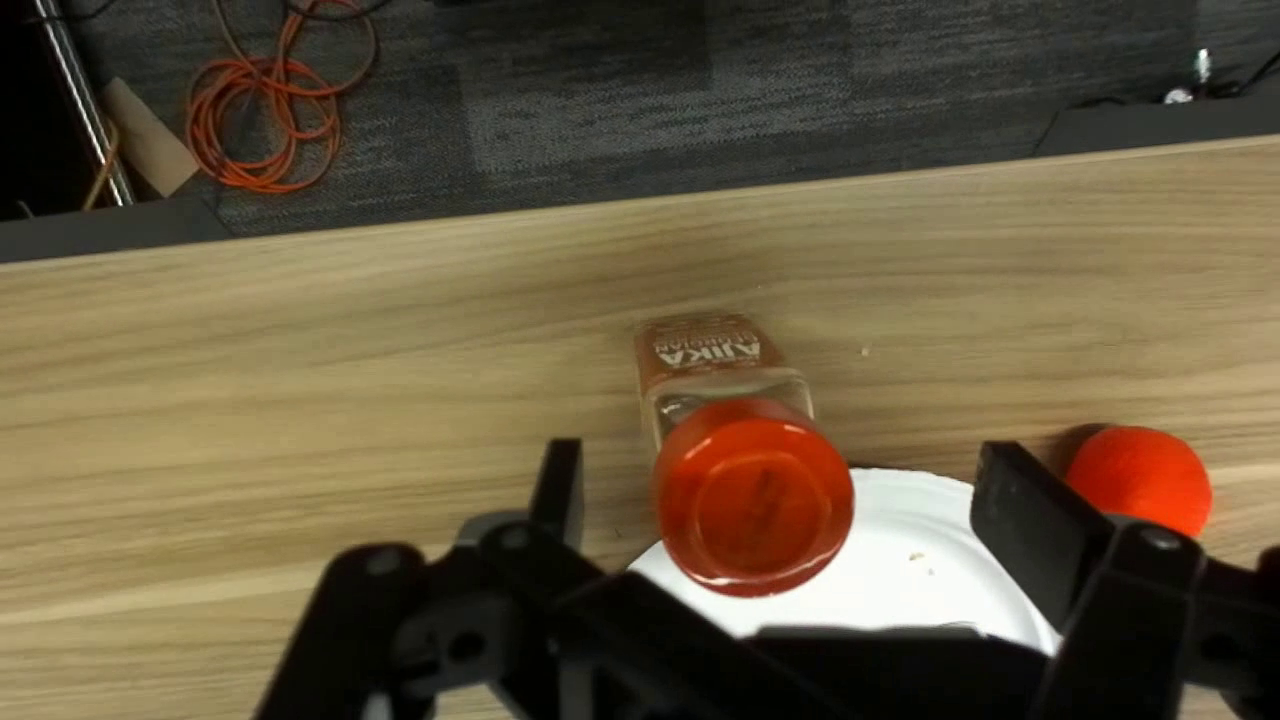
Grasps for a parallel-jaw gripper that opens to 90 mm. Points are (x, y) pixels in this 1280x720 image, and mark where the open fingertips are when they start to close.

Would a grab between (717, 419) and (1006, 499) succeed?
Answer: No

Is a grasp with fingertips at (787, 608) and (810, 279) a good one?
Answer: Yes

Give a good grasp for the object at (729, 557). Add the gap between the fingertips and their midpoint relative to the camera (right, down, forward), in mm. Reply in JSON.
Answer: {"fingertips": [[602, 467], [856, 451]], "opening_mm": 65, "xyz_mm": [22, 24, 185]}

